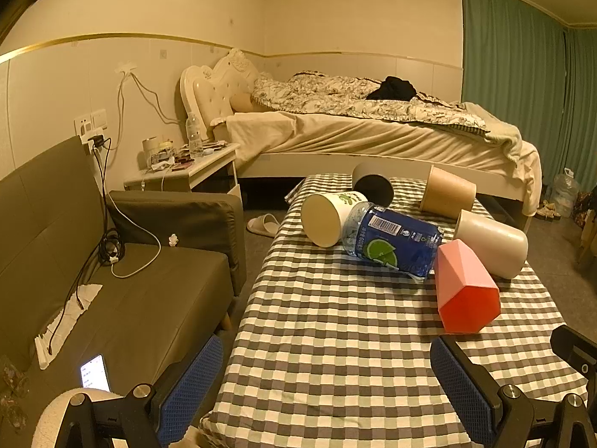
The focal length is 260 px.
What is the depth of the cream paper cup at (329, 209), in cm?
35.0
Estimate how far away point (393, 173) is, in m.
1.273
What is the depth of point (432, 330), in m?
0.241
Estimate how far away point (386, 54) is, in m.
1.978
